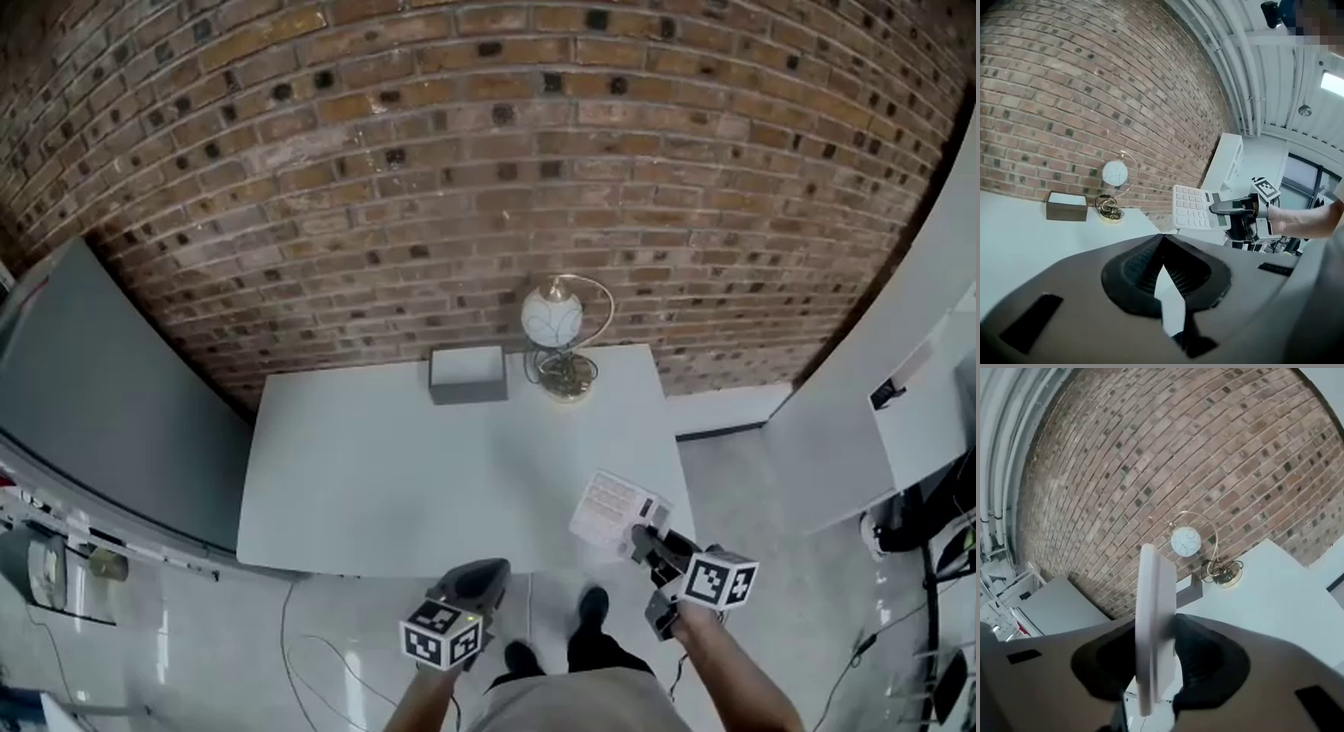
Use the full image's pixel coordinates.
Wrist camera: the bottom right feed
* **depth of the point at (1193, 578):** 26.7in
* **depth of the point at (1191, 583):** 24.4in
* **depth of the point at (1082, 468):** 25.2in
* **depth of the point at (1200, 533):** 25.4in
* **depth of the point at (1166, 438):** 19.3in
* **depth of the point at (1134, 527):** 28.5in
